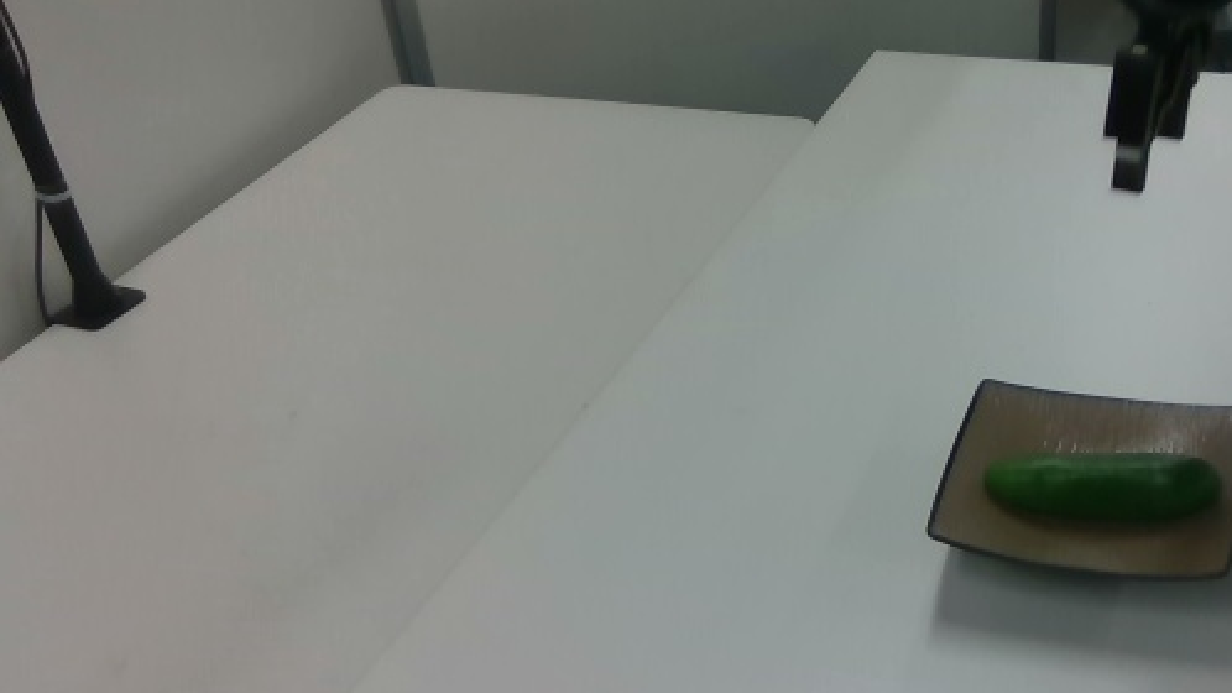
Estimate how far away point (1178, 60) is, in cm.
97.3
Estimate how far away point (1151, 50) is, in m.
0.95
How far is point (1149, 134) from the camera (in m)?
0.97
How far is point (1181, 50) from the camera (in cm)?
97.3
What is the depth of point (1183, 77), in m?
1.05
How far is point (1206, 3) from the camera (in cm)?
94.3
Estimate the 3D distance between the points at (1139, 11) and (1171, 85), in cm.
5.3
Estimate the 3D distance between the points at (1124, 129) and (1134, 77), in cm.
3.5
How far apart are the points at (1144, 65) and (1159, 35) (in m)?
0.03
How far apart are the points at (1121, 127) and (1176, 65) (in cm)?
5.6
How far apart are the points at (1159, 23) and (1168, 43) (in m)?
0.01
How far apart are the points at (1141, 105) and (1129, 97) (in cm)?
0.9
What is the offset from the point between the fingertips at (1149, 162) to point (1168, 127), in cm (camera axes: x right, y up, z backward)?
2.0, 3.0, -2.7
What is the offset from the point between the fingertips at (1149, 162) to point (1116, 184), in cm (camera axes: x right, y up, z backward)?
-3.1, -2.3, 3.9
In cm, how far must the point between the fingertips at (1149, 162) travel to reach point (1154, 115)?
7.4
